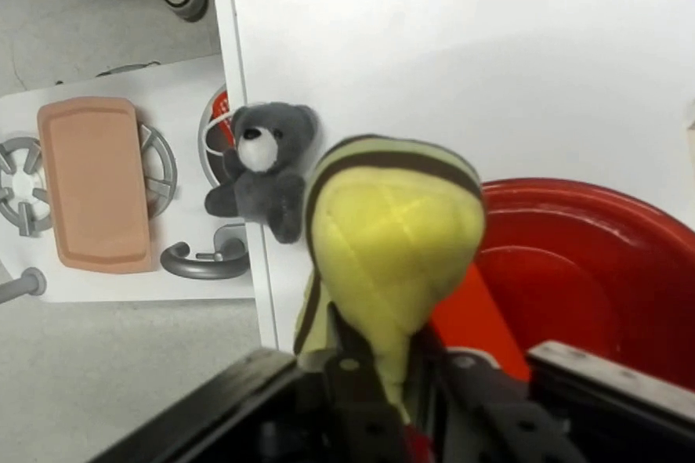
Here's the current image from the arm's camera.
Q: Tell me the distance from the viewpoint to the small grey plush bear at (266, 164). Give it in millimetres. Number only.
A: 252
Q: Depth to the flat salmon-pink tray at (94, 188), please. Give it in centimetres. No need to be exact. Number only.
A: 74
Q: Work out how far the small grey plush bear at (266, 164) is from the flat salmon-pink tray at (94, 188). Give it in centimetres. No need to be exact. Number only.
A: 54
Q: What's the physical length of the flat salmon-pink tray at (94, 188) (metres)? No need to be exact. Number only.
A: 0.22
